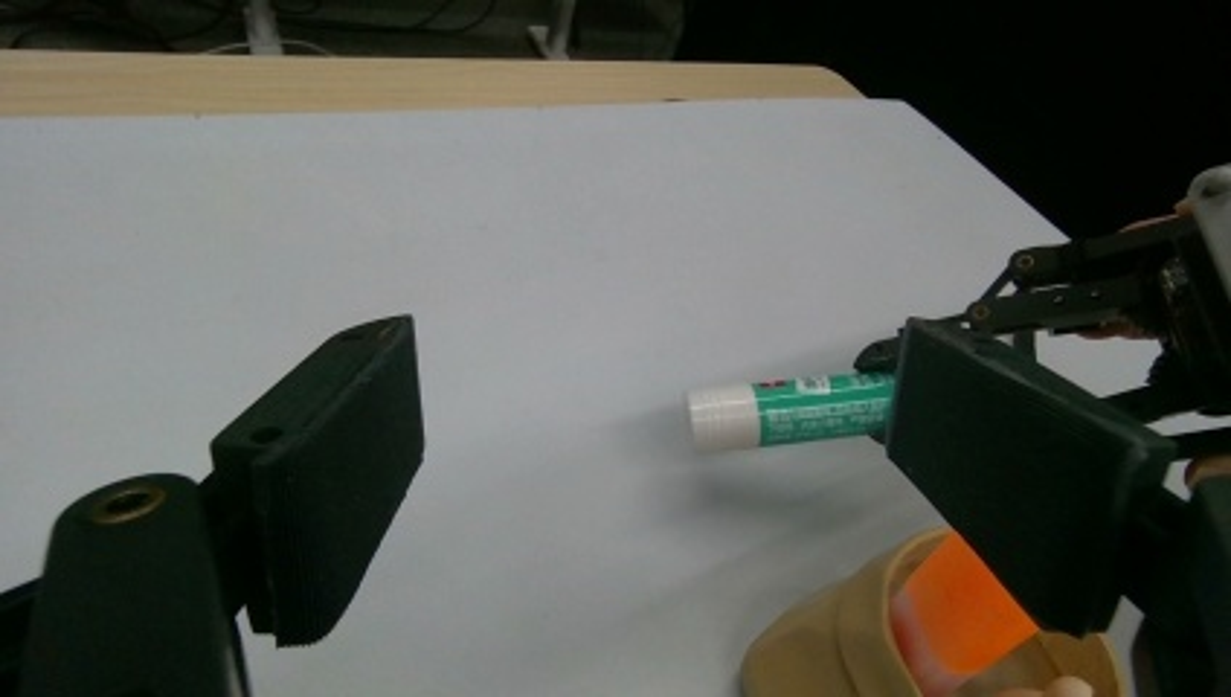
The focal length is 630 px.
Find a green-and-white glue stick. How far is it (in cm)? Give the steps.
Position in the image: (791, 410)
Opposite edges: (789, 378), (795, 442)
Apparent span = √((795 − 789)² + (442 − 378)²) = 64 px
Real span ≈ 2.4 cm
Depth = focal length × real span / apparent span = 630 × 2.4 / 64 = 23.6 cm
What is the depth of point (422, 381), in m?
0.266
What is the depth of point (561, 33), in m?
1.729
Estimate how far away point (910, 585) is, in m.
0.160
